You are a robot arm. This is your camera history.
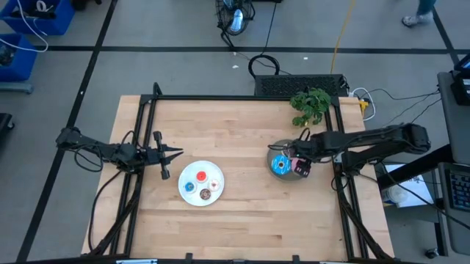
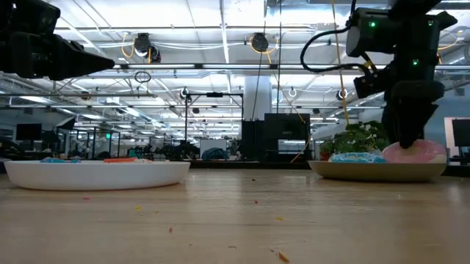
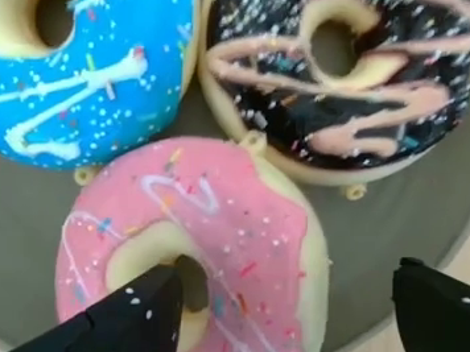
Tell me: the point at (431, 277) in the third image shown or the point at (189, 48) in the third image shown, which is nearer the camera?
the point at (431, 277) in the third image shown
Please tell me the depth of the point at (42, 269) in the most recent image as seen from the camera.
0.144 meters
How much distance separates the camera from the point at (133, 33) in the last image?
0.106 meters
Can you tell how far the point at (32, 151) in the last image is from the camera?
0.114 meters
